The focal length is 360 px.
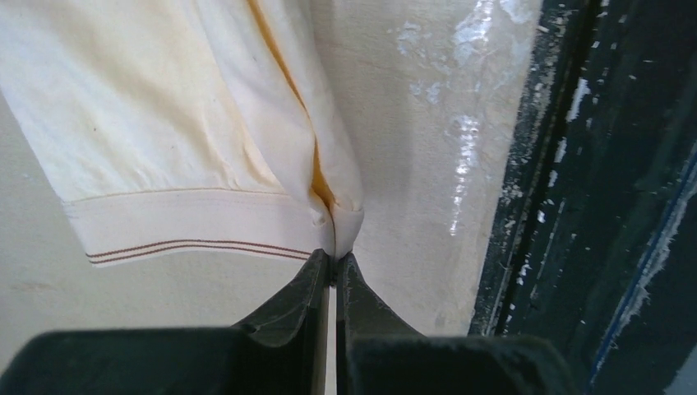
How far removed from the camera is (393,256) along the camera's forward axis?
0.194 meters

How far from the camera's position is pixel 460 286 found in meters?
0.202

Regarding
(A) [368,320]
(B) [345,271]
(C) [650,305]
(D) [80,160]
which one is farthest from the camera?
(C) [650,305]

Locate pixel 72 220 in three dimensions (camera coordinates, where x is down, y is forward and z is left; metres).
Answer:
(0.011, 0.184, 0.147)

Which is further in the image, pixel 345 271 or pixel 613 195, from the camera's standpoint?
pixel 613 195

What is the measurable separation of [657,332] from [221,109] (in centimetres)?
26.4

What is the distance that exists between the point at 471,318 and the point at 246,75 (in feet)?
0.589

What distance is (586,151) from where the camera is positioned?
6.39 inches

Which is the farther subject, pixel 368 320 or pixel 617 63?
pixel 617 63

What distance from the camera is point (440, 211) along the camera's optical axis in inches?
7.18

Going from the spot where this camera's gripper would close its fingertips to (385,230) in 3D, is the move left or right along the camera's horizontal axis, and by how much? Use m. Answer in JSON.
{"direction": "right", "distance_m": 0.025}

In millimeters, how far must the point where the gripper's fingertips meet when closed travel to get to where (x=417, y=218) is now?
56

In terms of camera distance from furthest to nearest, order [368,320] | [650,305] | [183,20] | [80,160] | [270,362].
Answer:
[650,305]
[80,160]
[183,20]
[368,320]
[270,362]

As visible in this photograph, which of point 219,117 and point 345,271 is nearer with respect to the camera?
point 345,271

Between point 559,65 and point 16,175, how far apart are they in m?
0.266

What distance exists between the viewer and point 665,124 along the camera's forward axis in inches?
6.09

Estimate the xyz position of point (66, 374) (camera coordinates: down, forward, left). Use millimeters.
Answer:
(15, 30, 25)

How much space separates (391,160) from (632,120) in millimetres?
108

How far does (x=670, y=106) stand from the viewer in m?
0.152

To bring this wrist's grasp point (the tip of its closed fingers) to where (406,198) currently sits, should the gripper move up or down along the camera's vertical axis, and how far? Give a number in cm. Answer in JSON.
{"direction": "up", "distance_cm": 2.5}

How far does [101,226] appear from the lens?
18.5 centimetres

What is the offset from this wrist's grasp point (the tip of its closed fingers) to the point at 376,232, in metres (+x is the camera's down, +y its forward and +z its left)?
(-0.007, 0.040, -0.019)

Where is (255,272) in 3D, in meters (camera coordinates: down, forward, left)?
(0.042, 0.201, 0.056)

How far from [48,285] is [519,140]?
0.275 m

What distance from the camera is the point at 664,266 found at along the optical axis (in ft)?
0.596

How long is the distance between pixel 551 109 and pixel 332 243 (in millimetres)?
115

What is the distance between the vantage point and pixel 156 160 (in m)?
0.167
